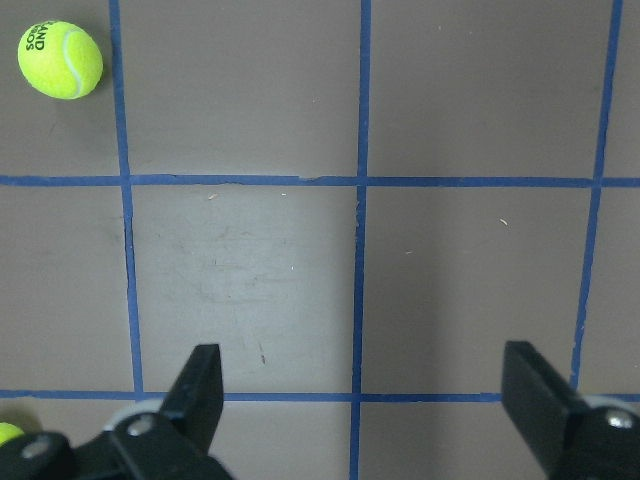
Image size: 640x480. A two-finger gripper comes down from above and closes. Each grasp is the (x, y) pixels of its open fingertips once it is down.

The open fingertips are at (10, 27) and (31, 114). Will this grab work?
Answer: No

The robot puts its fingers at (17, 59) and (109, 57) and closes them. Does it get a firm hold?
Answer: Yes

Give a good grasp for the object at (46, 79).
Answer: [[53, 108], [75, 12]]

